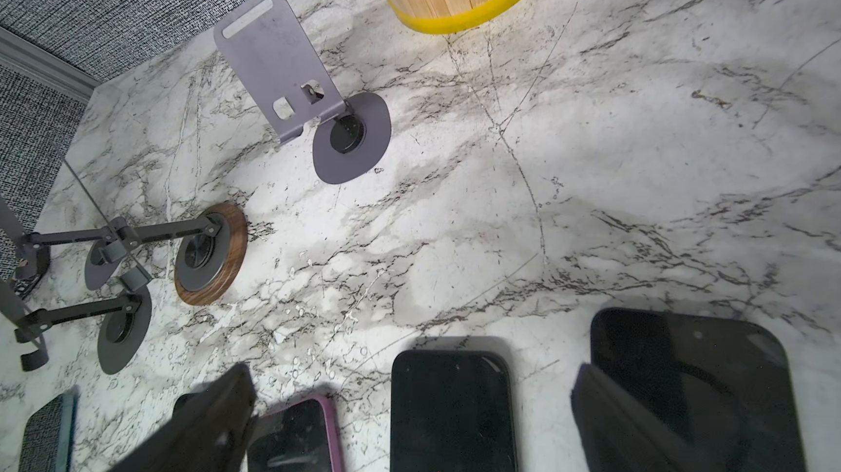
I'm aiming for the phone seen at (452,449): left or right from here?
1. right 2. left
1
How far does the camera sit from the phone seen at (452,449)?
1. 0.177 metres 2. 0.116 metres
1
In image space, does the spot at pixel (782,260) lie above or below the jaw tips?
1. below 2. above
2
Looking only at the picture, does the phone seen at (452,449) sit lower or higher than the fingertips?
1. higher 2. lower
2
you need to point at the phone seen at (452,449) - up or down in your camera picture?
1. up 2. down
2
